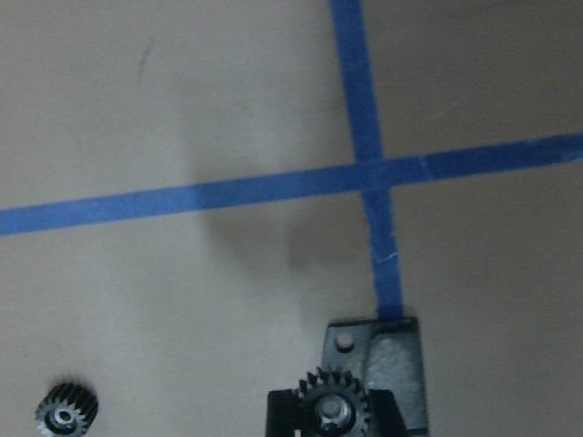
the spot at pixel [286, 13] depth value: 173 millimeters
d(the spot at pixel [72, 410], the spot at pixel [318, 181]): 133 millimeters
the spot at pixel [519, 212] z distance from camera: 190 millimeters
